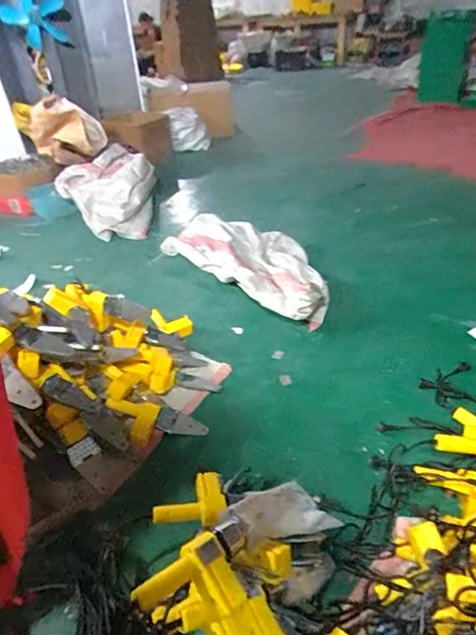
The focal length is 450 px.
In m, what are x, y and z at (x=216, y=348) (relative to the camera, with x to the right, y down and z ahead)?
(-0.070, 0.102, 1.465)

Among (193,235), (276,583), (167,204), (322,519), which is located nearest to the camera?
(276,583)

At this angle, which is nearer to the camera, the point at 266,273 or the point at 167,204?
the point at 266,273

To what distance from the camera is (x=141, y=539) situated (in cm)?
94.3

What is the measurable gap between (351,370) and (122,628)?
2.987 ft

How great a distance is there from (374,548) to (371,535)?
4.1 cm

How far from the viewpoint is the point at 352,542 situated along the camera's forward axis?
93.6 cm

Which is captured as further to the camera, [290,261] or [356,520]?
[290,261]

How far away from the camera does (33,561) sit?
2.899 feet

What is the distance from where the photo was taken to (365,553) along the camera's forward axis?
88.9cm

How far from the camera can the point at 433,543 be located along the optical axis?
80.0cm

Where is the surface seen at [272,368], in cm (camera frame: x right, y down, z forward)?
(10.9, 16.1, 140.8)

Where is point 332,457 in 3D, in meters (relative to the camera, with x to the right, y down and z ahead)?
(0.236, 0.351, 1.127)

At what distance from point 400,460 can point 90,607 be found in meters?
0.724

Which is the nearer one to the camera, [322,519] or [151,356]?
[322,519]

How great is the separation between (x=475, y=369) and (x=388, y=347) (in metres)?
0.288

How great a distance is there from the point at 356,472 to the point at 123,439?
1.850ft

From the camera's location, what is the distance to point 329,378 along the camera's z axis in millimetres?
1372

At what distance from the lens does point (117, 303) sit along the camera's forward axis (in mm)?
1301

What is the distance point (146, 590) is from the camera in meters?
0.643

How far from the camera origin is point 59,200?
86.14 inches

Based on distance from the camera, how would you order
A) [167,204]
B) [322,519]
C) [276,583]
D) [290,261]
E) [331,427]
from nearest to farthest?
[276,583]
[322,519]
[331,427]
[290,261]
[167,204]

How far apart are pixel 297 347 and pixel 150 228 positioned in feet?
3.411
